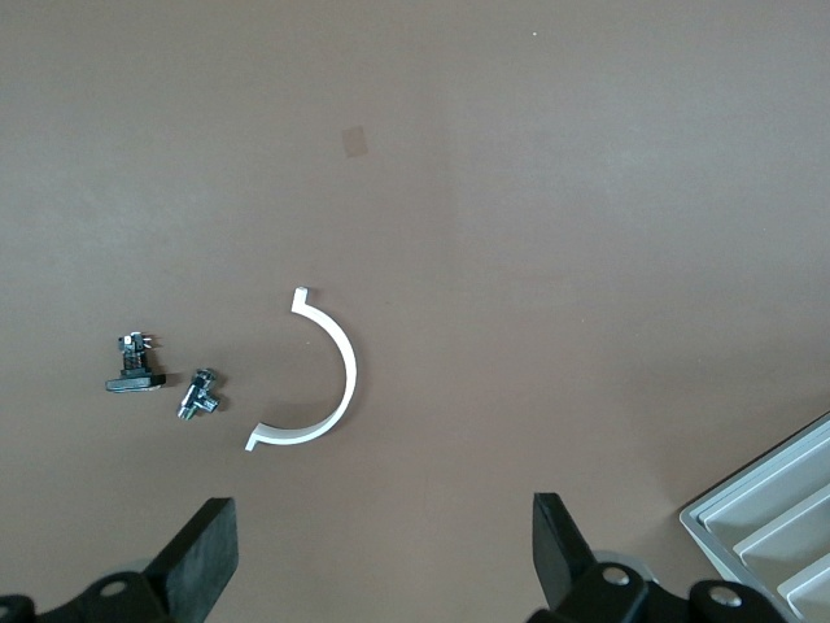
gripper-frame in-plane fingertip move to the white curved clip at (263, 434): 17 cm left; 11 cm down
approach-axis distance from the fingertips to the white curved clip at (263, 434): 40 cm
